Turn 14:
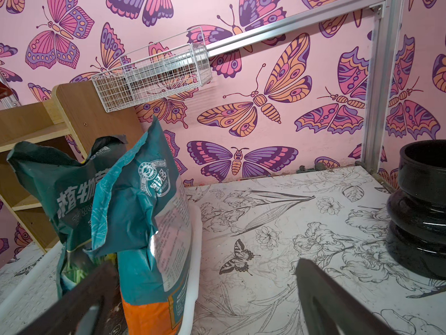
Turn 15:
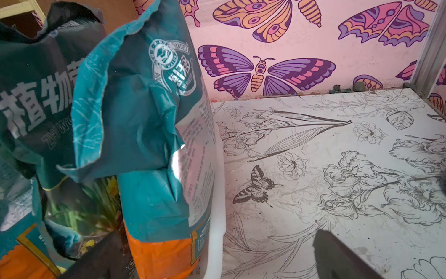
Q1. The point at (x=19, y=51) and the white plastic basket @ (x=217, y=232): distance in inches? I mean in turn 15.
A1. Approx. 8.3 in

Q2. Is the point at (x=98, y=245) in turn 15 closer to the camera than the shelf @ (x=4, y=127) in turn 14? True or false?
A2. True

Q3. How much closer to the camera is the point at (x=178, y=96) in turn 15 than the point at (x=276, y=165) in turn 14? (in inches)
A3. 21.4 in

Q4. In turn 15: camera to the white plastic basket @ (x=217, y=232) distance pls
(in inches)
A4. Approx. 8.2 in

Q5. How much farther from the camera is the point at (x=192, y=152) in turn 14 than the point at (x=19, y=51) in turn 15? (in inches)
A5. 22.1 in

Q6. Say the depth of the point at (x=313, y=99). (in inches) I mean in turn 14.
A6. Approx. 22.9 in

